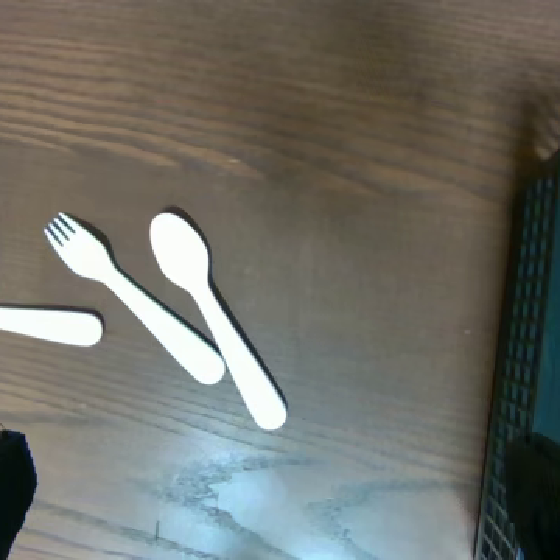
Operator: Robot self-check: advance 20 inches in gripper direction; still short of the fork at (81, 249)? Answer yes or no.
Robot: no
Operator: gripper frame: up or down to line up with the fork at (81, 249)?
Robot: down
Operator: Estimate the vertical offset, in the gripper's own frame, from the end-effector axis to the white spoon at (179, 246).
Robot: down by 2.3 inches
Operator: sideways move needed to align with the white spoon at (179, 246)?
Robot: left by 2.1 inches
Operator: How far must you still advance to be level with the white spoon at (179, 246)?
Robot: 9.8 inches
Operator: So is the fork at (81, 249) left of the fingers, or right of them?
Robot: left
